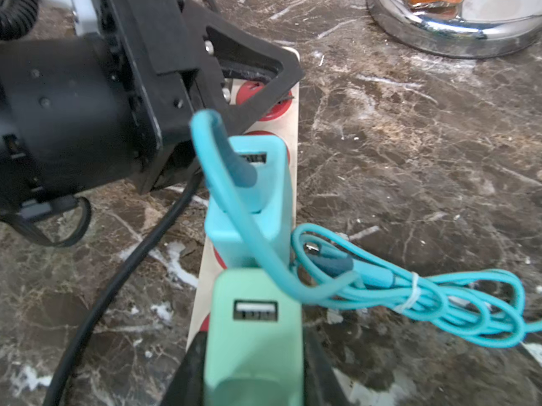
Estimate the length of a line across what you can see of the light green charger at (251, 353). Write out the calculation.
Real span: about 2.5 cm
Edges: (206, 353), (303, 353)
Apparent span = 303 - 206 = 97 px
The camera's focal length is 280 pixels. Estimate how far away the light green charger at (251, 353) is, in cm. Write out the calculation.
Distance from the camera = focal length * real span / apparent span = 280 * 2.5 / 97 = 7.2 cm
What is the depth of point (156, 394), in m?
0.140
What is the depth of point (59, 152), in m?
0.095
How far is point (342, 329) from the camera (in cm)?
14.3
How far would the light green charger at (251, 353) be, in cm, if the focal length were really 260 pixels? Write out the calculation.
Distance from the camera = focal length * real span / apparent span = 260 * 2.5 / 97 = 6.7 cm
